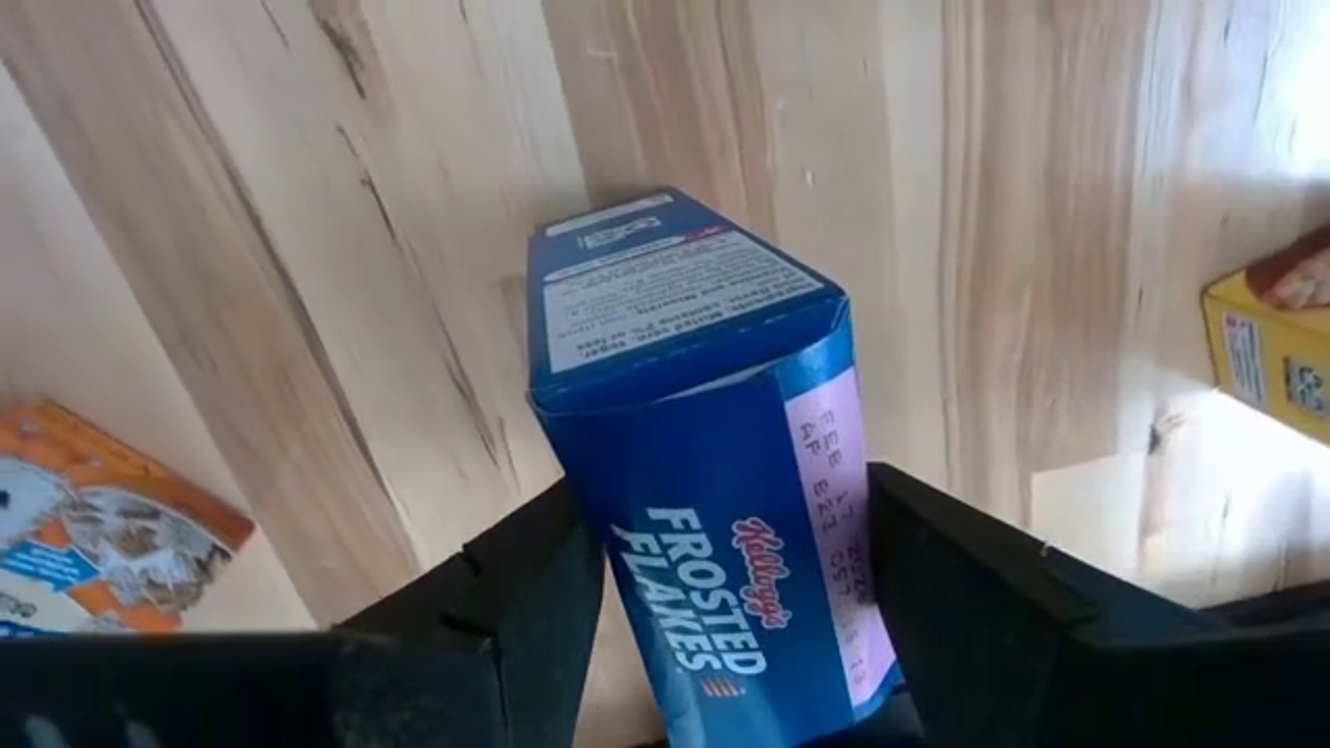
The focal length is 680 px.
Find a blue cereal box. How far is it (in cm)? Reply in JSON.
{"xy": [695, 387], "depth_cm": 8.0}
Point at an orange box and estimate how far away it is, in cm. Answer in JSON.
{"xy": [117, 539], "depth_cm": 18.4}
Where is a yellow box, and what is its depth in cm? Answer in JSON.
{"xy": [1268, 304], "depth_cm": 20.4}
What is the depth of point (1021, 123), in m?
0.20
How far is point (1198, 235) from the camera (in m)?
0.21
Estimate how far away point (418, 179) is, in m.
0.19
